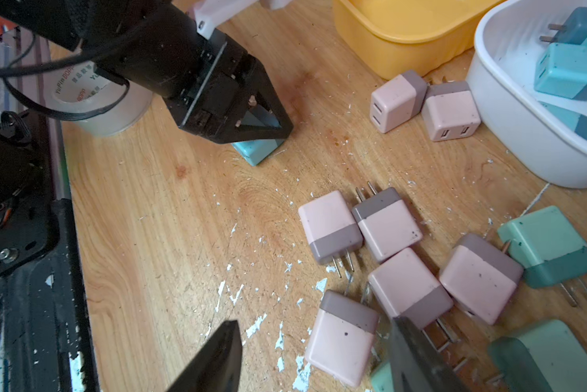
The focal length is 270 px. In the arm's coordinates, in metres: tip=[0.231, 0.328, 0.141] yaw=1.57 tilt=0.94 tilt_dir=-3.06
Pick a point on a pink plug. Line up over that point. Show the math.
Pink plug: pixel (340, 348)
Going straight down, the gripper lands at: (331, 330)
Gap right in the image ≈ 0.005 m
Gap up in the image ≈ -0.011 m
Image right, in the arm's axes = (cos(yaw), sin(yaw)) = (cos(1.57), sin(1.57)) = (0.001, 1.000)
Image up, in the arm's axes = (-sin(yaw), cos(yaw)) = (-1.000, 0.001)
Move = gap right × image right + gap up × image up = 0.005 × (0.001, 1.000) + (-0.011) × (-1.000, 0.001) = (0.011, 0.005) m
New position = tip + move = (0.231, 0.328) + (0.011, 0.005) = (0.242, 0.333) m
Length of the move = √(0.011² + 0.005²) = 0.012 m
Lined up before moving (within 0.02 m)? 0.012 < 0.02, so yes
